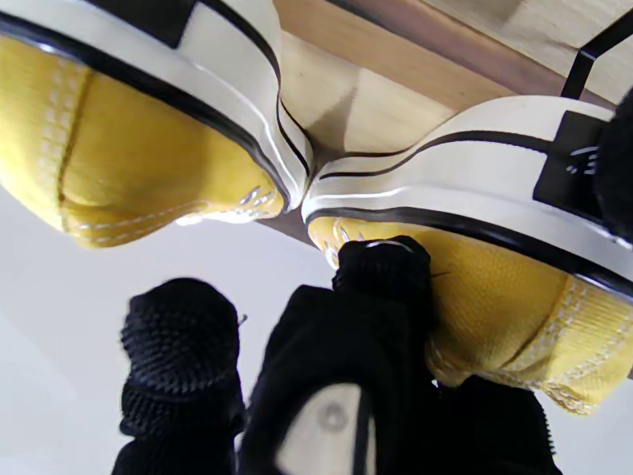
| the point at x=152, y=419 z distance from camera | 0.095 m. |
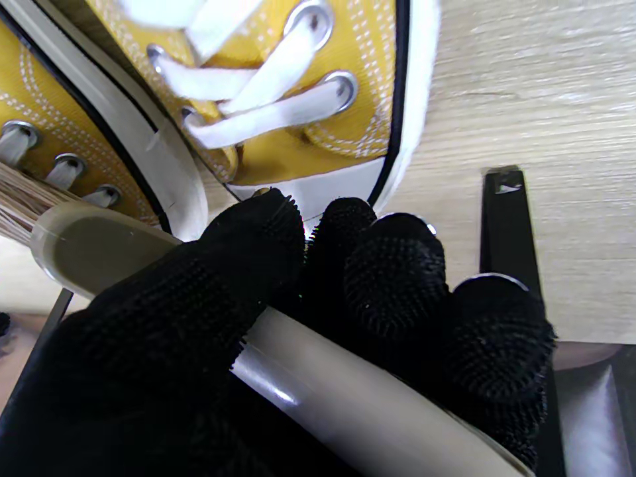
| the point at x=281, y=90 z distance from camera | 0.087 m. |
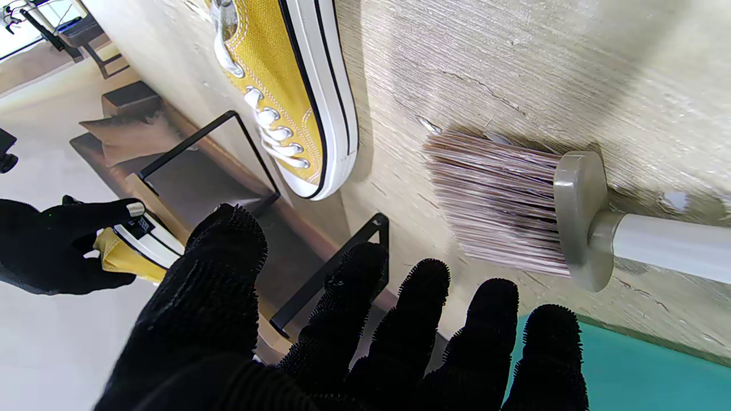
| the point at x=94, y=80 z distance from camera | 0.767 m. |
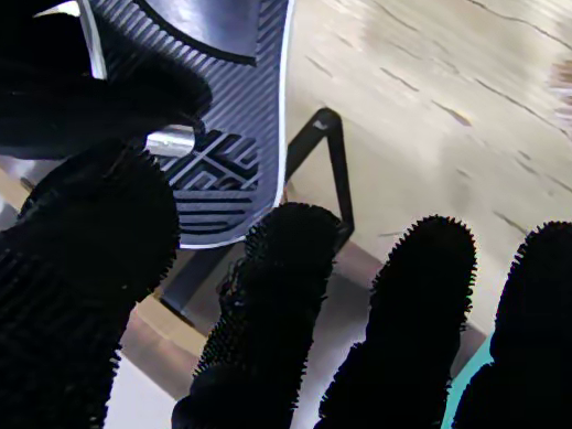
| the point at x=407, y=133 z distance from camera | 0.324 m. |
